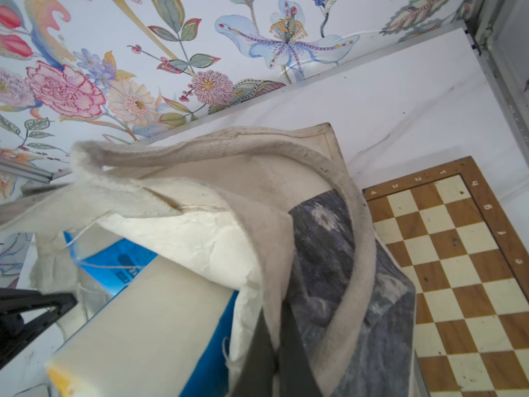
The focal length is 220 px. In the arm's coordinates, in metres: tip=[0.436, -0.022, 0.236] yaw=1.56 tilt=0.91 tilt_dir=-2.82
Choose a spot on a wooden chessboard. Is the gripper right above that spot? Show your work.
Wooden chessboard: pixel (496, 343)
Where the gripper would land: (338, 297)
Offset right in the picture ~ 0.135 m
Offset up in the picture ~ -0.033 m
Picture right, in the arm's axes = (cos(yaw), sin(yaw)) = (cos(1.56), sin(1.56)) = (0.011, 1.000)
Picture up, in the arm's axes = (-sin(yaw), cos(yaw)) = (-1.000, 0.011)
Move = offset right * picture right + offset up * picture up = 0.135 * (0.011, 1.000) + (-0.033) * (-1.000, 0.011) = (0.034, 0.135) m
New position = tip + move = (0.436, -0.022) + (0.034, 0.135) = (0.470, 0.113) m
Distance to move = sqrt(0.034**2 + 0.135**2) = 0.139 m
Lined up (within 0.02 m)? 0.139 >= 0.02, so no
